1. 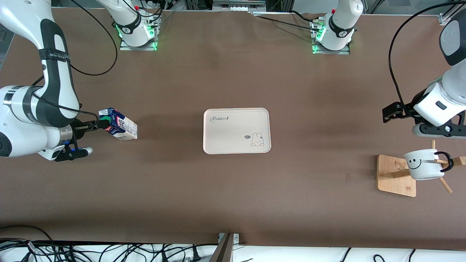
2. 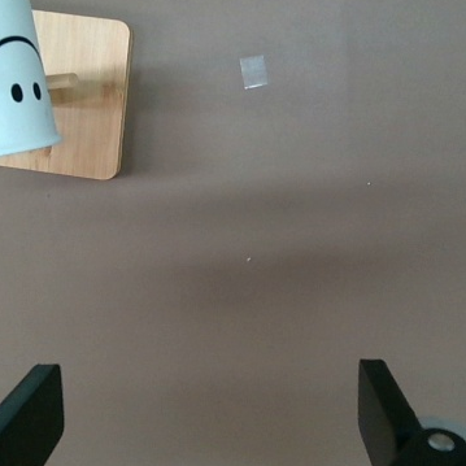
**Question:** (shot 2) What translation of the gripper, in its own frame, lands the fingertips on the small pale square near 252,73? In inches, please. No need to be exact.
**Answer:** Right by 1 inch, then up by 6 inches, then forward by 14 inches.

